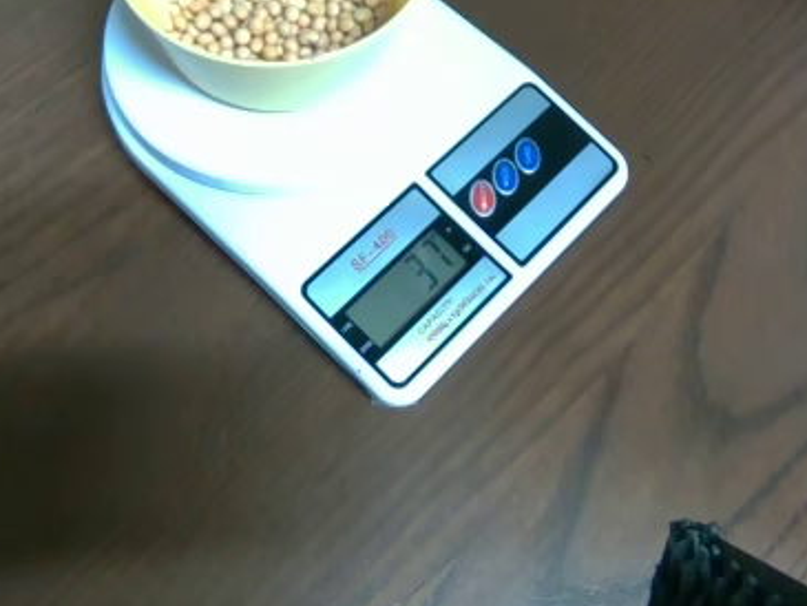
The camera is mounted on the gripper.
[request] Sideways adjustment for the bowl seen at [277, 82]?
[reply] Left: 16 mm
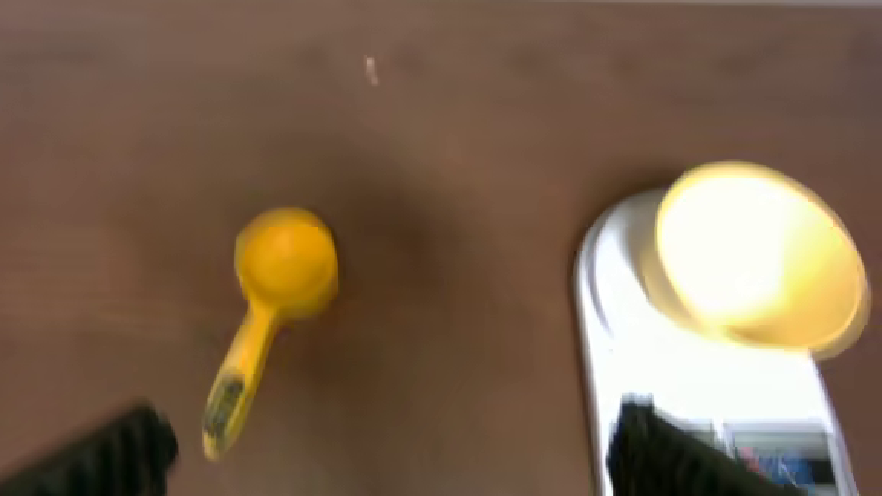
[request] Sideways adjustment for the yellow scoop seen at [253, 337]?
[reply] Left: 92 mm
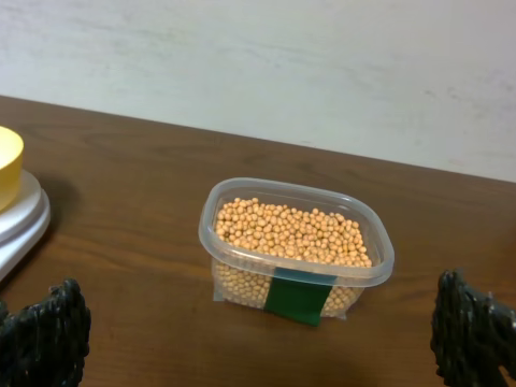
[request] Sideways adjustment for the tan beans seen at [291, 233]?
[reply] Right: 33 mm
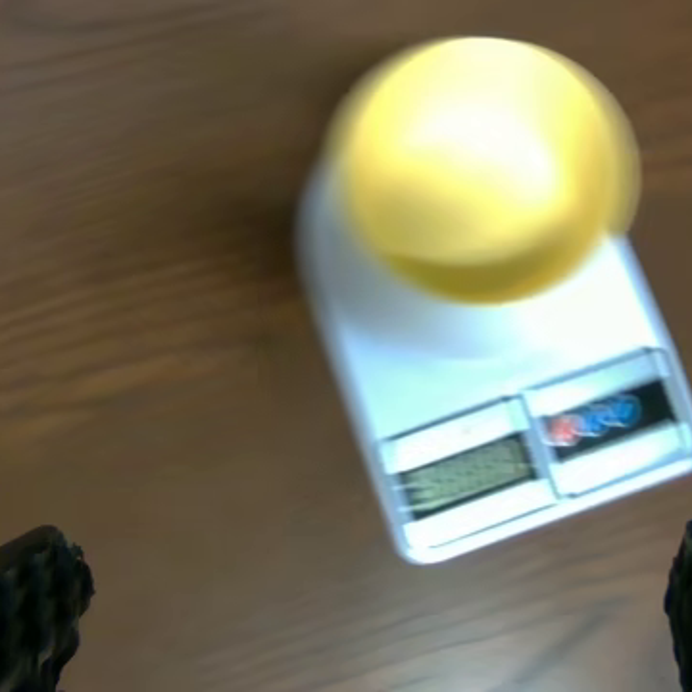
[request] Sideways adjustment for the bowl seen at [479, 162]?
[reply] Right: 45 mm
